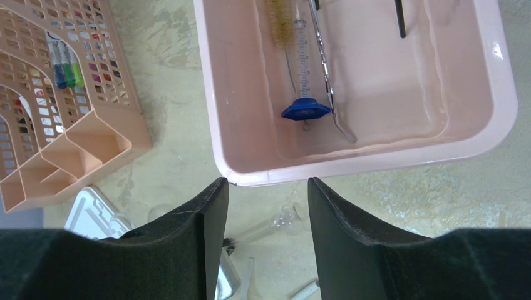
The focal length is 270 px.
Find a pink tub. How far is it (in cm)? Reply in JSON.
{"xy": [426, 99], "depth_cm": 29.2}
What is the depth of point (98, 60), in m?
0.449
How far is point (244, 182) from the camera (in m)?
0.228
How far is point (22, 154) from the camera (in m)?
0.507
